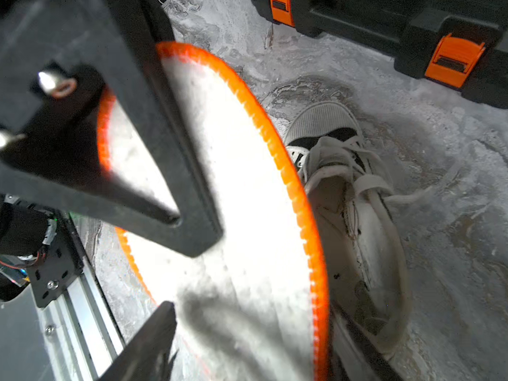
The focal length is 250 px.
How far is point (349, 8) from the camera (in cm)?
31.2
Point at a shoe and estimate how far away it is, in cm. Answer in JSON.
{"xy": [344, 176], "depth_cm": 18.6}
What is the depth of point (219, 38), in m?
0.43
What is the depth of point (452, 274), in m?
0.22
